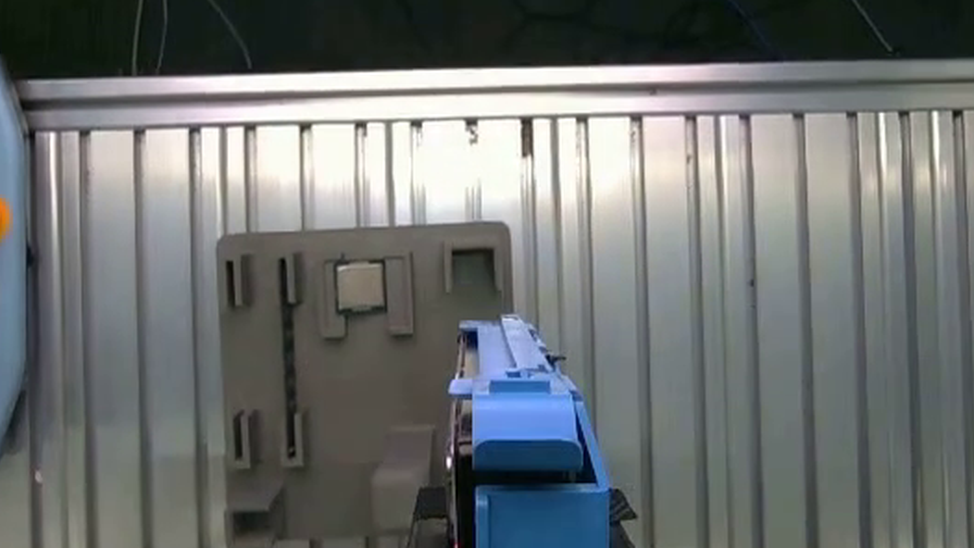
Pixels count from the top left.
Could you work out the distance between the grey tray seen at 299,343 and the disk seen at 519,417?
About 41.9cm apart.
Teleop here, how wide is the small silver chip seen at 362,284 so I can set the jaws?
3.3cm
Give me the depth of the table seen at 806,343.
I'd say 53.5cm.
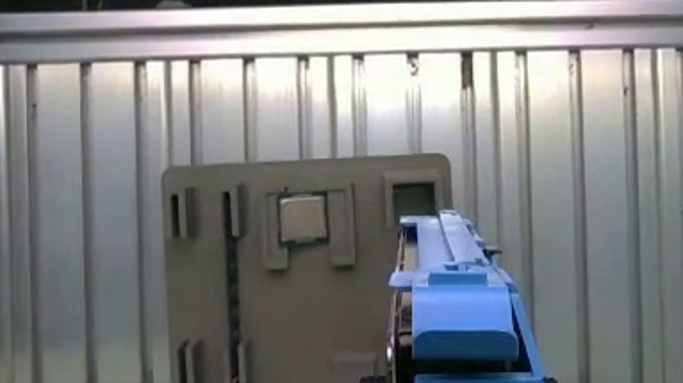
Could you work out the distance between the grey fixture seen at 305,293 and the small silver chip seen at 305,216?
About 5.6cm apart.
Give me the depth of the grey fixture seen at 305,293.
I'd say 50.7cm.
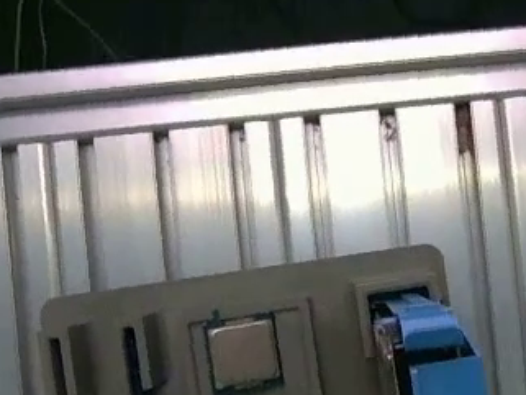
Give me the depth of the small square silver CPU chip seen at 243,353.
I'd say 32.1cm.
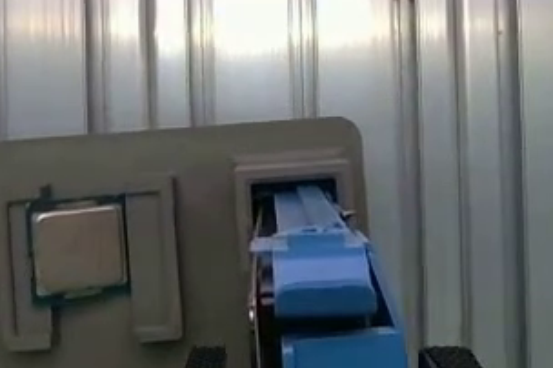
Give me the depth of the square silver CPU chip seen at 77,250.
I'd say 25.9cm.
